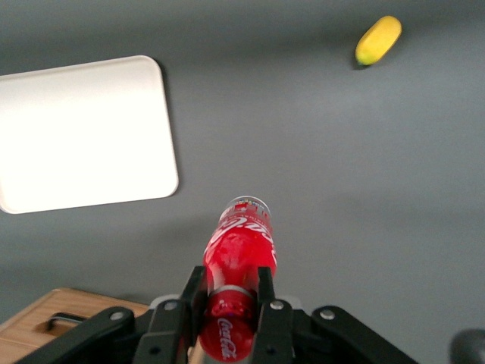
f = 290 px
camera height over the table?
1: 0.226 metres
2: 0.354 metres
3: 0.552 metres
3
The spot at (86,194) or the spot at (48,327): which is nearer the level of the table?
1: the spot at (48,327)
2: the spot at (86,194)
2
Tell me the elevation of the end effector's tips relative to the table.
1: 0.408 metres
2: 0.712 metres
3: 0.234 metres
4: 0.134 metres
1
